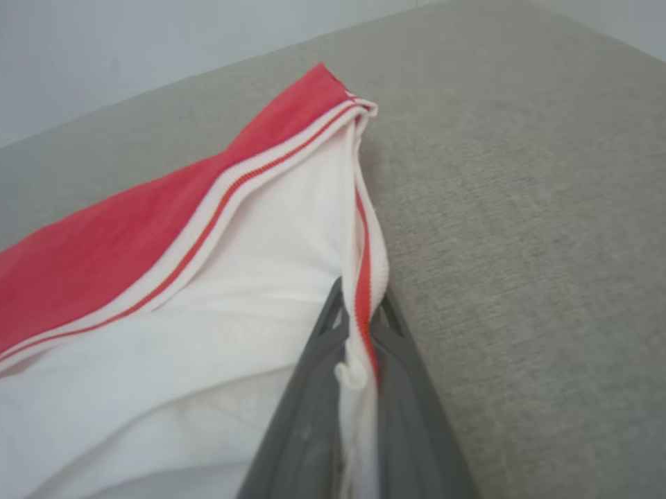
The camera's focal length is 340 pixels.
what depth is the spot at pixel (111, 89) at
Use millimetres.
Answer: I'd say 450 millimetres.
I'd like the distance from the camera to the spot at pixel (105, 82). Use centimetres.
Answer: About 44.3 centimetres from the camera.
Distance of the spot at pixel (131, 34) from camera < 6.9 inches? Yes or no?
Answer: no
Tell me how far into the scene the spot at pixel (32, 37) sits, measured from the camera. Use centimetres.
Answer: It's roughly 39.8 centimetres from the lens.
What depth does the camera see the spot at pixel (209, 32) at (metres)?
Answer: Its depth is about 0.415 metres.
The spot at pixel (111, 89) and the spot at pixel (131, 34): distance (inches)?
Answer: About 3.0 inches, straight-line.
